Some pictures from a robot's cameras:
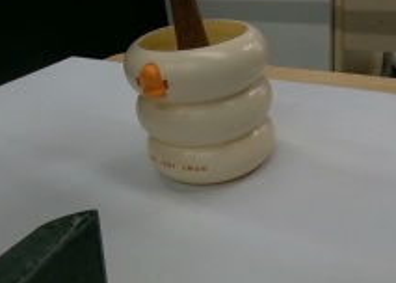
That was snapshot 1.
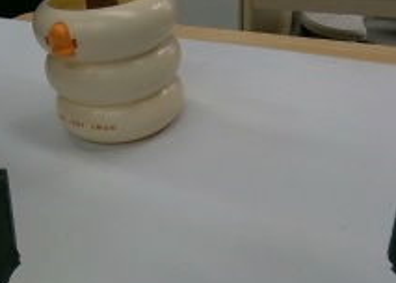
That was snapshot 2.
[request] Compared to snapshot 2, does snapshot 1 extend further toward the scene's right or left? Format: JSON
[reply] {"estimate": "left"}
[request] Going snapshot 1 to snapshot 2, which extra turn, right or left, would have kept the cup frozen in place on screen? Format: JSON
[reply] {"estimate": "left"}
